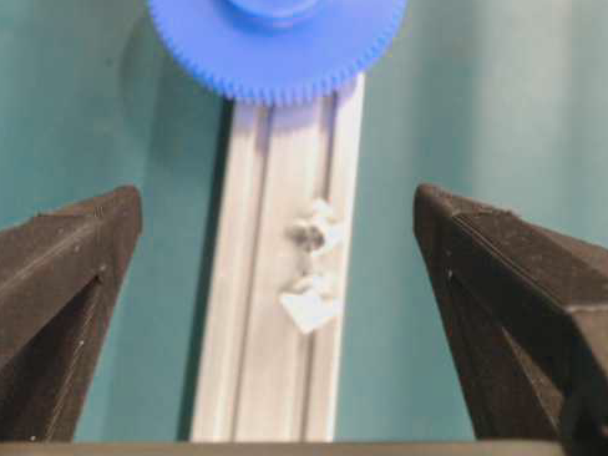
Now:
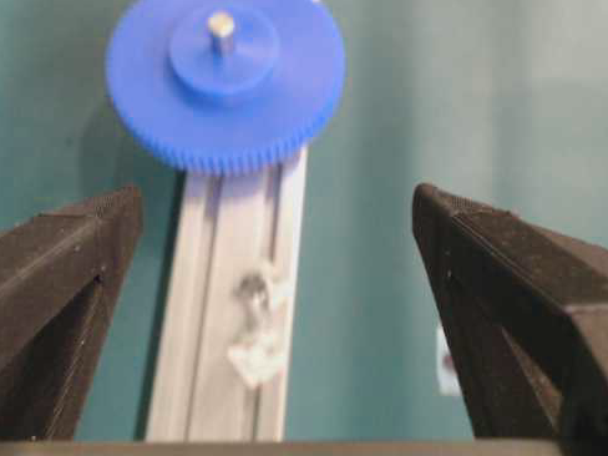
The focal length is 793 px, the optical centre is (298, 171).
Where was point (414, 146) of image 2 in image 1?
[481, 66]
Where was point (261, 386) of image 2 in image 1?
[315, 332]
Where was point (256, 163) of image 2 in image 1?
[309, 94]
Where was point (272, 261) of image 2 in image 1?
[326, 198]
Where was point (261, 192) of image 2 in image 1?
[315, 121]
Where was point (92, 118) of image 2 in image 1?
[132, 35]
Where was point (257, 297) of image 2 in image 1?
[313, 252]
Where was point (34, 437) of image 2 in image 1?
on the gripper
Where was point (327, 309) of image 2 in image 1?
[383, 246]
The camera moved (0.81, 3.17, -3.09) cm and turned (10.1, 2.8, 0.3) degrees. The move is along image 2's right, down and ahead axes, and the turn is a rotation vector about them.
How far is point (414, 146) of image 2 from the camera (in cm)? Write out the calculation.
Same point in image 1: (481, 66)
Lens distortion: small
Corrected for the turn = (481, 66) rotated by (-10.1, -2.8, -0.3) degrees = (439, 206)
Shift in y = 206 - 146 = 60 px
Pixels from centre = 206 - 171 = 35 px
Depth = (focal length * move down - pixels from centre * move ahead) / shift = (793 * 3.17 - 35 * (-3.09)) / 60 = (2513.81 - (-108.15)) / 60 = 2621.96 / 60 = 43.7 cm
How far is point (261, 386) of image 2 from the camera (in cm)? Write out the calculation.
Same point in image 1: (315, 332)
Lens distortion: small
Corrected for the turn = (315, 332) rotated by (-10.1, -2.8, -0.3) degrees = (277, 485)
Shift in y = 485 - 386 = 99 px
Pixels from centre = 485 - 171 = 314 px
Depth = (focal length * move down - pixels from centre * move ahead) / shift = (793 * 3.17 - 314 * (-3.09)) / 99 = (2513.81 - (-970.26)) / 99 = 3484.07 / 99 = 35.2 cm
